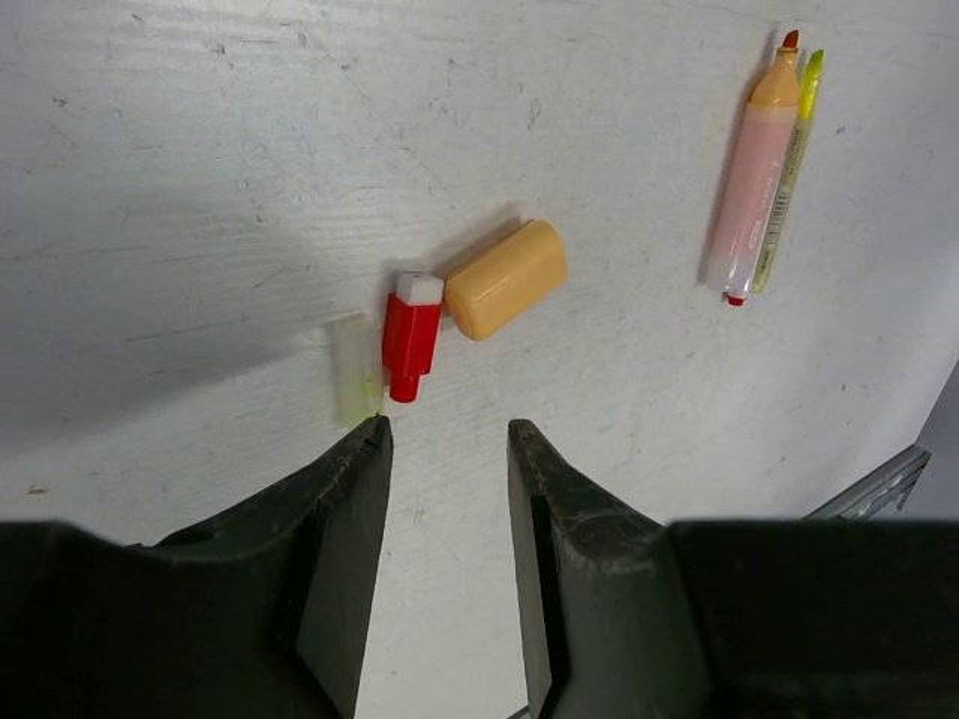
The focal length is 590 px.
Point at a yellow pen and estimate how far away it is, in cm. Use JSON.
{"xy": [814, 68], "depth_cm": 23.9}
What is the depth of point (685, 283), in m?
0.265
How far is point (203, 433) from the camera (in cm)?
16.4
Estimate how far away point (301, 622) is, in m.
0.077
